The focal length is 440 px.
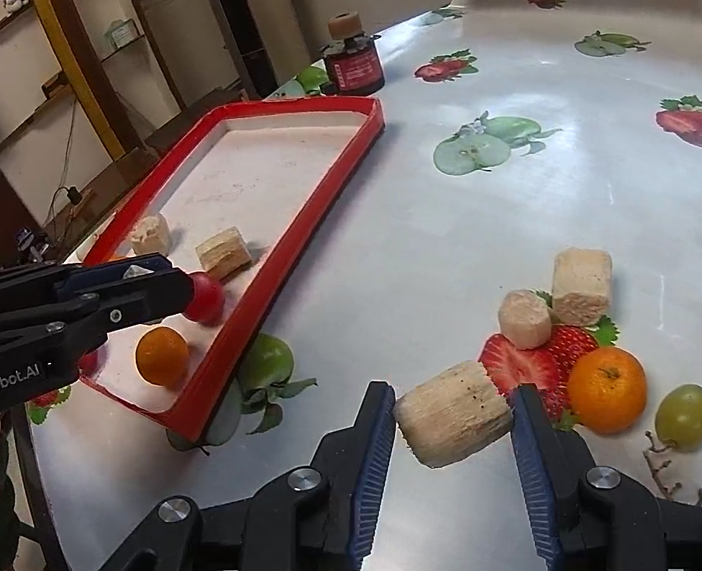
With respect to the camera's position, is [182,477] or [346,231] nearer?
[182,477]

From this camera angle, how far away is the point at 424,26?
0.54 metres

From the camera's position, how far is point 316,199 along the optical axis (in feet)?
0.95

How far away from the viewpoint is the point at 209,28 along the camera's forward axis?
189.4 centimetres

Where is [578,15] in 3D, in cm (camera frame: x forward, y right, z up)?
(44.8, 28.0, 36.2)

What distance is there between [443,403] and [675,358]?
134 millimetres

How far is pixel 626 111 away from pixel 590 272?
0.21 meters

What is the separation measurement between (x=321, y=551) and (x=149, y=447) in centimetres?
21.2

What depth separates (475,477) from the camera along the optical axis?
16.7cm

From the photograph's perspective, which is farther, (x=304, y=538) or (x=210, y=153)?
(x=210, y=153)

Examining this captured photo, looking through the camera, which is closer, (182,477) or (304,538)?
(304,538)

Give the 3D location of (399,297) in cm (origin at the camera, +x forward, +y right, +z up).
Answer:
(24.5, 2.7, -0.7)

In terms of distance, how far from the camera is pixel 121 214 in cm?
36.6

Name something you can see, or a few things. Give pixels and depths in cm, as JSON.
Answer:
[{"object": "table", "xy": [582, 189], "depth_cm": 25.0}]

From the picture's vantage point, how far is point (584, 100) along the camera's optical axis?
0.32 metres

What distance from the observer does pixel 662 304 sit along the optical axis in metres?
0.18

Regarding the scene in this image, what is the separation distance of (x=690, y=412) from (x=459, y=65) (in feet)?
1.38

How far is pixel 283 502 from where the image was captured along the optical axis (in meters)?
0.07
